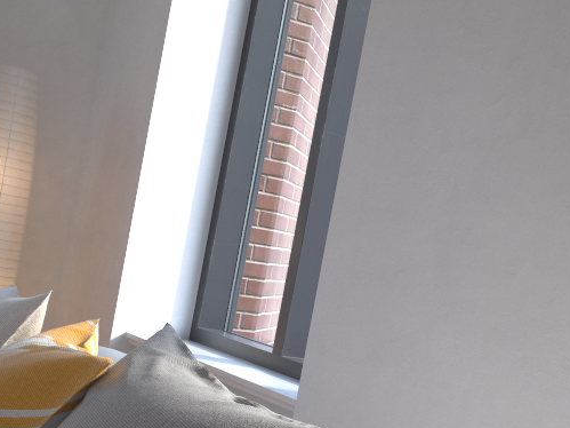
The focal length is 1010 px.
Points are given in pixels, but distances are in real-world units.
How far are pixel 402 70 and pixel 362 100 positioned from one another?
0.55ft

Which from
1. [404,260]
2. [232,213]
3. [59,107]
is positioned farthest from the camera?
[59,107]

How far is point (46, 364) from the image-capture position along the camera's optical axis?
143 cm

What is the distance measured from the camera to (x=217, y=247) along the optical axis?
4.06m

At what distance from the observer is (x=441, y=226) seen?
244cm

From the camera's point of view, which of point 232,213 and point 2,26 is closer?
point 232,213

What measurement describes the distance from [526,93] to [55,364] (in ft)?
4.30

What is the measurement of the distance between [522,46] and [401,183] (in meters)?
0.47

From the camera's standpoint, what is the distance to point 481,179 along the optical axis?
7.73 feet

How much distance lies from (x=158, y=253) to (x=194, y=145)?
450mm

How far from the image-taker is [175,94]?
398cm

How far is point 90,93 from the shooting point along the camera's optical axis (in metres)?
4.48

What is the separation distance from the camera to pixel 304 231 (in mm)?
3526

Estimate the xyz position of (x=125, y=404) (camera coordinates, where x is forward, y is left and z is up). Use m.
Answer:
(1.27, 0.20, -0.24)

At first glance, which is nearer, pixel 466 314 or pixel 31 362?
pixel 31 362

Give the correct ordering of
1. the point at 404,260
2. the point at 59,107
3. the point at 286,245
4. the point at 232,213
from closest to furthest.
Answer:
the point at 404,260 < the point at 286,245 < the point at 232,213 < the point at 59,107

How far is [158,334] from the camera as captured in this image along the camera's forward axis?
150 centimetres

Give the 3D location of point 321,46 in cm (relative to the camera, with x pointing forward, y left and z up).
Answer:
(388, -14, 63)

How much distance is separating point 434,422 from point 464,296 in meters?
0.30

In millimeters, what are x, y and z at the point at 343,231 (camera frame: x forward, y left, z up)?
(2763, -158, -49)

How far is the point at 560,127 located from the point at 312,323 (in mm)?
935

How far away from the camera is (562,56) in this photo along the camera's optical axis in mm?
2219
